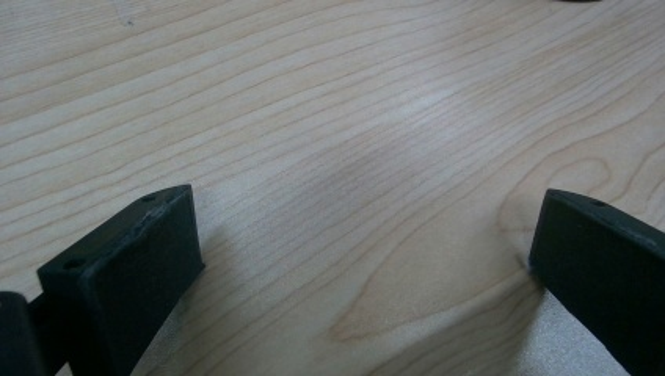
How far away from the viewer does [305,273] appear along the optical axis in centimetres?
9.6

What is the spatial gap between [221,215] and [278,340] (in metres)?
0.039

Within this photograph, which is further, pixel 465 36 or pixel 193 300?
pixel 465 36

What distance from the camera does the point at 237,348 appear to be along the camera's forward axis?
0.088 metres

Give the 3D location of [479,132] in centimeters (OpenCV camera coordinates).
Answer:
(5.0, -1.9, 11.6)

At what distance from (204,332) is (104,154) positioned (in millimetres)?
67

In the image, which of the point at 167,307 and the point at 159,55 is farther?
the point at 159,55

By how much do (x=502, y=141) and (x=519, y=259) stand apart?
0.040m

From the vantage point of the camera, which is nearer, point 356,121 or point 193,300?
point 193,300

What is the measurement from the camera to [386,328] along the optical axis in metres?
0.090

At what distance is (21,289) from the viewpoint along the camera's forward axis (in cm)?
9.3

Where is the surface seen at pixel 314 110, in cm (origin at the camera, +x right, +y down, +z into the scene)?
(-0.6, -2.7, 11.8)

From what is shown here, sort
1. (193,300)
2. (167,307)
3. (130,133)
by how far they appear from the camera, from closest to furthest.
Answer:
1. (167,307)
2. (193,300)
3. (130,133)

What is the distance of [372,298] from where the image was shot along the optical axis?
0.306ft

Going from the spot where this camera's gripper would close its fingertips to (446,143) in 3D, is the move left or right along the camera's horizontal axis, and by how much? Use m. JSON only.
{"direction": "right", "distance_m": 0.028}

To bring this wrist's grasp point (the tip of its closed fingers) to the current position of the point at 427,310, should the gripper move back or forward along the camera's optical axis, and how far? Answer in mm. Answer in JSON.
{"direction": "back", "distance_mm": 22}

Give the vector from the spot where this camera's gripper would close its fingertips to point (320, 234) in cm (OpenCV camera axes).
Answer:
(-1.3, 0.6, -1.3)

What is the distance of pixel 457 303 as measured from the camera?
9.3 centimetres

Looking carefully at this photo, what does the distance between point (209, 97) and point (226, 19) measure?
40mm

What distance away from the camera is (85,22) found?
13.5 cm

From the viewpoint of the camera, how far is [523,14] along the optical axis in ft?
0.457

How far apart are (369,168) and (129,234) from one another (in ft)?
0.228

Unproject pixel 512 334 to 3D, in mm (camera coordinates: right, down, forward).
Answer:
(48, 39, 90)

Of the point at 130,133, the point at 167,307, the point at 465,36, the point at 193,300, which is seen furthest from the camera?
the point at 465,36

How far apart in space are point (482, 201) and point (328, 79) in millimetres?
68

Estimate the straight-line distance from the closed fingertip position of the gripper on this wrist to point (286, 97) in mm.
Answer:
48

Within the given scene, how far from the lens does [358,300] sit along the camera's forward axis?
9.3 centimetres
